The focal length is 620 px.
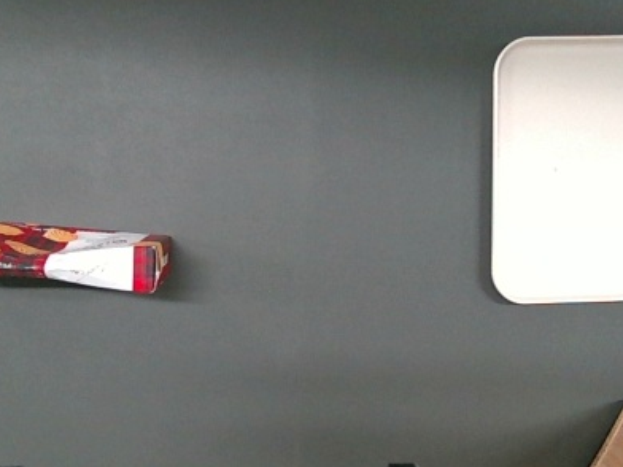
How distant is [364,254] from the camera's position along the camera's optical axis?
0.639 meters

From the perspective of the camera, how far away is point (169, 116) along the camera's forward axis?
61.0 centimetres

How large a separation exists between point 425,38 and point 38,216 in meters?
0.424

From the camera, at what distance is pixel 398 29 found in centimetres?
63.4

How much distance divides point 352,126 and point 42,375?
0.407 m

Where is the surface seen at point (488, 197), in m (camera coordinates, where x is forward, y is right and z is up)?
(0.651, 0.178, 0.035)

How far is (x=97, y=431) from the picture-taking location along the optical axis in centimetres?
61.3

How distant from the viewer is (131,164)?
60.7cm

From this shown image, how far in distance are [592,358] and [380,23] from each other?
41.0 centimetres

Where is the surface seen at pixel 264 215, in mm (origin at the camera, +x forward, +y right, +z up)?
(625, -48, 18)

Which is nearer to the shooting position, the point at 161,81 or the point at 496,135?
the point at 161,81

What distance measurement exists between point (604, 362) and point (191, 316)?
0.437 metres

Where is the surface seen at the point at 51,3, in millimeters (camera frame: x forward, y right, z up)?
(592, -254, 224)

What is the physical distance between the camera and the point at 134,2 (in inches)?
23.67

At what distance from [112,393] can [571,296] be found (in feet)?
1.598

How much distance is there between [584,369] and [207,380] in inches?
15.62

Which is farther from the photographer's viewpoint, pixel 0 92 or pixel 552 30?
pixel 552 30

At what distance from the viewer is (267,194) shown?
2.049 feet

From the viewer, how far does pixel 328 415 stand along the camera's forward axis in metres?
0.641

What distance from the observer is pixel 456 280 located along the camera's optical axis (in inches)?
25.63

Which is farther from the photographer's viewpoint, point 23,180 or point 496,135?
point 496,135
